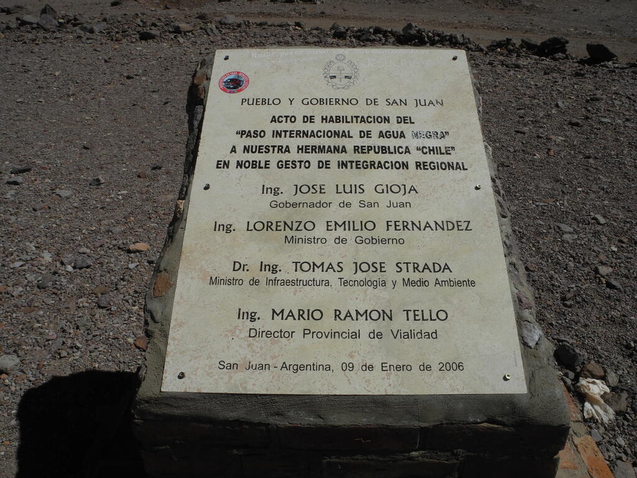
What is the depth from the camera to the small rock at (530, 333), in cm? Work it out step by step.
Edge pixels: (531, 322), (531, 348)
True size across the line of sight: about 5.3 cm
Size in pixels = 348 - 322 = 26 px
Focal length: about 520 px
Distance = focal length * true size / size in pixels = 520 * 5.3 / 26 = 106.0 cm
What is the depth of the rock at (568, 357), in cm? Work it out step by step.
Edge pixels: (555, 348), (582, 365)
True size across the line of sight: about 12.0 cm
Size in pixels = sqrt((582 - 555)^2 + (365 - 348)^2) = 32 px
Distance = focal length * true size / size in pixels = 520 * 12.0 / 32 = 195.0 cm
